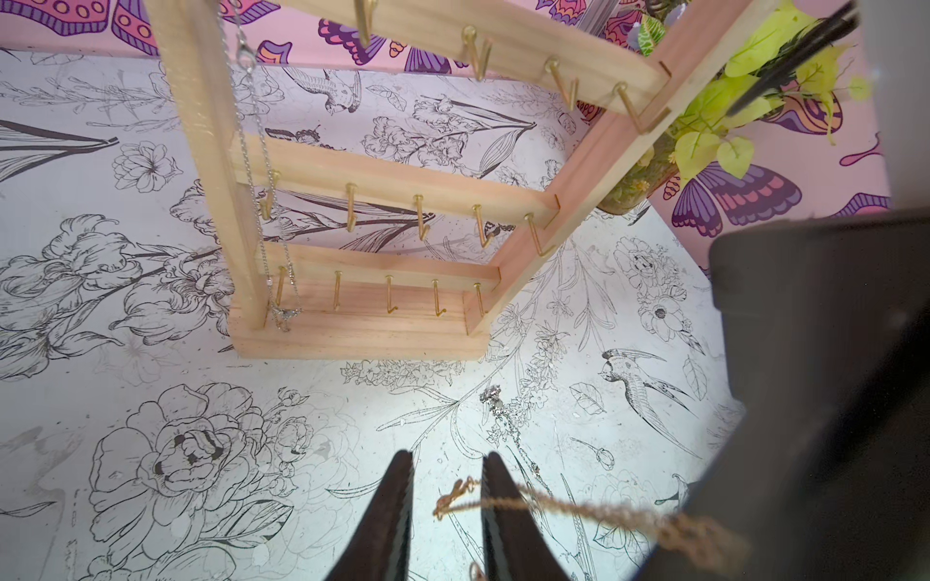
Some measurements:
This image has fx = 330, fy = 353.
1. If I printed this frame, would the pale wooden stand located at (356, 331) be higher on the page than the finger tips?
yes
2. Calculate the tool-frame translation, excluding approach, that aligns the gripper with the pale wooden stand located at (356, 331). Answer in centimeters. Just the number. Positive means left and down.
8.8, 8.8
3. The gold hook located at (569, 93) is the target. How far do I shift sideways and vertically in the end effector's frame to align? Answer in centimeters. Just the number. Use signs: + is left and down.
-5.7, -9.4
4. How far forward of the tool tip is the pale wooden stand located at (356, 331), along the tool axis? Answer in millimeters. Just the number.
195
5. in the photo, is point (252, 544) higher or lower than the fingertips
lower
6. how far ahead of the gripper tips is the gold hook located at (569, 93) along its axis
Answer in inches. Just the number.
4.4
